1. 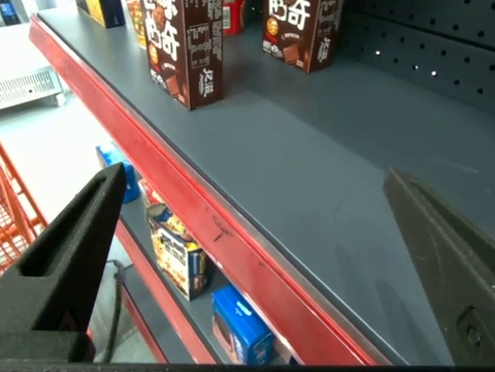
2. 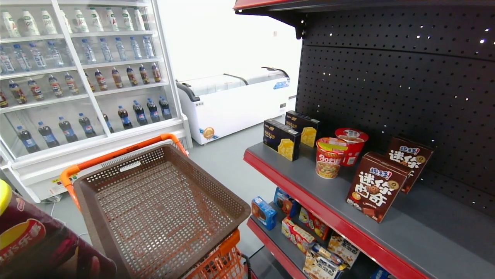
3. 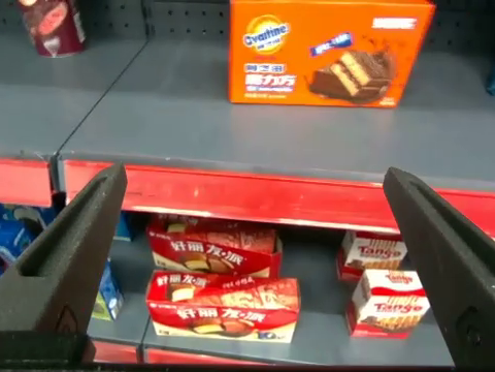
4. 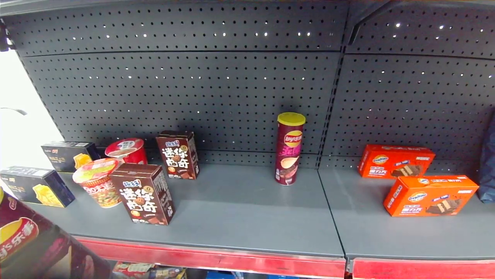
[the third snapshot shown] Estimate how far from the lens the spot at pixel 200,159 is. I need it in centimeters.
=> I'd say 29.7 centimetres.
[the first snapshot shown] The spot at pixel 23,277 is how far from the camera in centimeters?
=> 7.3 centimetres.
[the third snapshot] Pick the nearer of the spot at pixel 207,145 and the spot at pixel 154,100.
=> The spot at pixel 207,145.
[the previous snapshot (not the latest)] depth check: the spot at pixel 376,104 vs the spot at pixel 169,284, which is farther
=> The more distant is the spot at pixel 169,284.
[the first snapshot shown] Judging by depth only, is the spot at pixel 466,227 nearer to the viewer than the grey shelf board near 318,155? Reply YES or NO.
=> YES.
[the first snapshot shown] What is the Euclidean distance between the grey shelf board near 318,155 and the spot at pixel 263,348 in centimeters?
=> roughly 26.2 centimetres
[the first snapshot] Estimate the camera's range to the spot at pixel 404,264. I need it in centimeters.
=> Approximately 24.4 centimetres.
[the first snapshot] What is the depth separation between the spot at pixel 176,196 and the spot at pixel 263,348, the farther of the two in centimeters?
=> It's 10.4 centimetres farther away.
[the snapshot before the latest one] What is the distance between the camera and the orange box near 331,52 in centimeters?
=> I'd estimate 32.7 centimetres.
